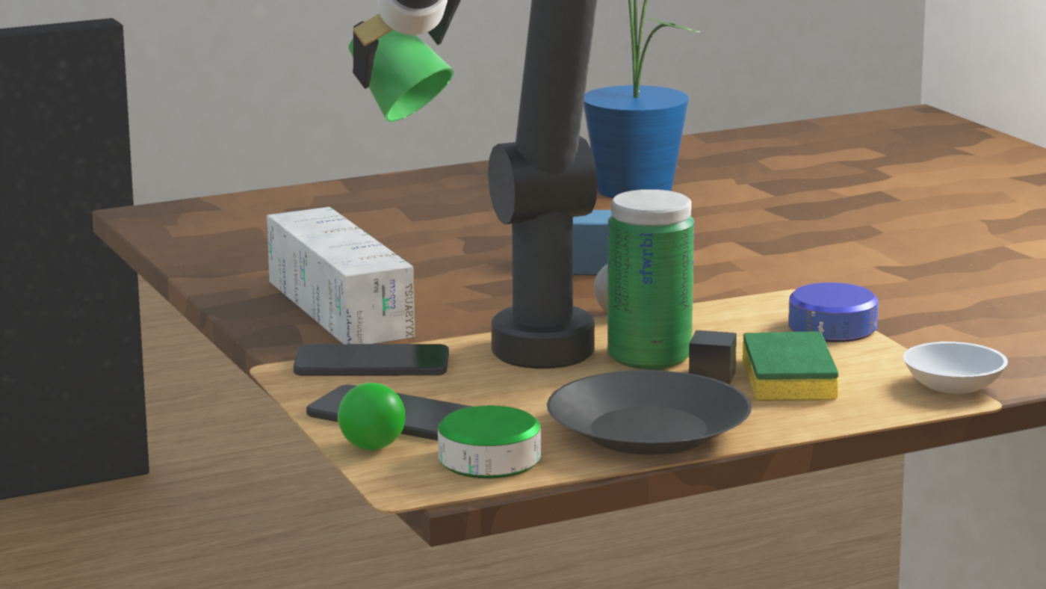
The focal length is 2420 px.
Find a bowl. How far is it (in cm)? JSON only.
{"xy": [955, 366], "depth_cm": 220.0}
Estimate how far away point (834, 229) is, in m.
2.651
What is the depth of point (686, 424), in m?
2.078
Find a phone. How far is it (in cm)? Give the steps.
Location: (371, 359)
Opposite edges: (295, 359), (447, 359)
Span in the image = 447 - 295 = 152 px
Actual span: about 14.1 cm
Distance = focal length * actual span / span in the image = 2420 * 14.1 / 152 = 224.5 cm
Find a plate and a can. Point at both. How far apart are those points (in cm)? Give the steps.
Plate: pixel (648, 409), depth: about 211.1 cm
Can: pixel (489, 442), depth: about 196.3 cm
Gap across the image: about 13.8 cm
Depth gap = 211.1 - 196.3 = 14.8 cm
Straight-line distance = sqrt(gap across the image^2 + depth gap^2) = sqrt(13.8^2 + 14.8^2) = 20.2 cm
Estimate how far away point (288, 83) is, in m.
5.265
